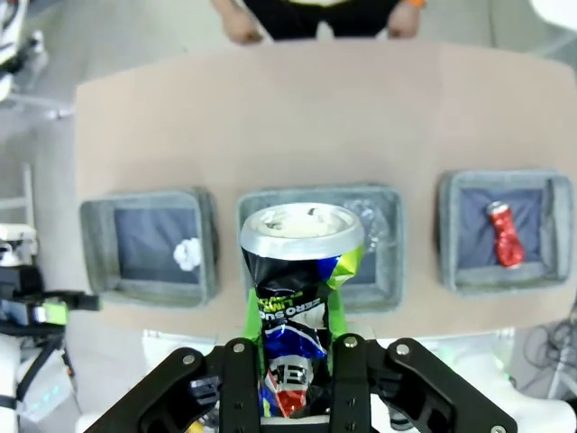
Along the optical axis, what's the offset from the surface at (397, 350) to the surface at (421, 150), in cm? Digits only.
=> 48.0
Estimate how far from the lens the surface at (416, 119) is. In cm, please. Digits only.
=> 57.0
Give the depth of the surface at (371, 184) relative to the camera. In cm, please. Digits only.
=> 59.6
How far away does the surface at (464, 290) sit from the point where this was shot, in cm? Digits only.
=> 53.4
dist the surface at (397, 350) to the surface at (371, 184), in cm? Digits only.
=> 52.6
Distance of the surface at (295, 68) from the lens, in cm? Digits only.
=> 58.6
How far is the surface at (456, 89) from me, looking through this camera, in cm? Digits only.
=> 55.0
